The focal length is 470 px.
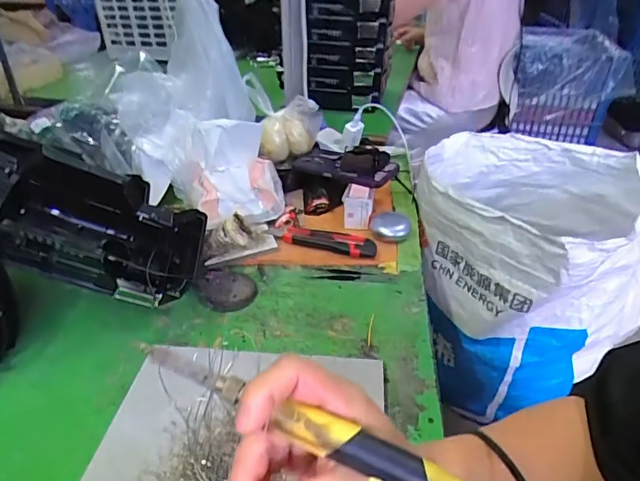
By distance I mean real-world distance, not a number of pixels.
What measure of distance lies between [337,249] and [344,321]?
13.3cm

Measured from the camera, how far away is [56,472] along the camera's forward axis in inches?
16.68

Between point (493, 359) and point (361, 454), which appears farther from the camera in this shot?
point (493, 359)

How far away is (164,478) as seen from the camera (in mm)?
399

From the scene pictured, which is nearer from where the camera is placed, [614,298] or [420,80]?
[614,298]

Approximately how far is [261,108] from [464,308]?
49.1cm

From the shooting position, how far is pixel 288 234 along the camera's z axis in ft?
2.309

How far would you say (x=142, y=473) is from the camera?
1.324 ft

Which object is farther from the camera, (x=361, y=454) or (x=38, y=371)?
(x=38, y=371)

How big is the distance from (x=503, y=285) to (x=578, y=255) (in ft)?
0.366

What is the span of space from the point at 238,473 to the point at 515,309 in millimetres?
541

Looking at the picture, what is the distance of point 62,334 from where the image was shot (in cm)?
55.5

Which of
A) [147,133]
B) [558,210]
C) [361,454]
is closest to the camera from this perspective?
[361,454]

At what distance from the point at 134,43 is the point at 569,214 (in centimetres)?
179.7

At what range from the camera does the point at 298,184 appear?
32.48 inches

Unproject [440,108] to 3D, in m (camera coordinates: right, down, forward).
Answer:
(0.416, -0.456, 1.615)

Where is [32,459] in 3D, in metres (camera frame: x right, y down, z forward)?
(-0.261, 0.199, 0.425)

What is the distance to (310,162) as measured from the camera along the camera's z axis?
2.593 feet

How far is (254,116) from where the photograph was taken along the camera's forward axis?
86.0cm

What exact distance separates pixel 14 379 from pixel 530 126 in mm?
2138

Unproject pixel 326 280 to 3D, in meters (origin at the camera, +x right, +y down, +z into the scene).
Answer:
(0.008, 0.054, 0.633)

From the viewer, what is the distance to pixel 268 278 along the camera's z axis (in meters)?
0.640

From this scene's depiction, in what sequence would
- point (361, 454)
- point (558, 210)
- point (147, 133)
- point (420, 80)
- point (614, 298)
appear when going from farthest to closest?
point (420, 80) → point (558, 210) → point (147, 133) → point (614, 298) → point (361, 454)
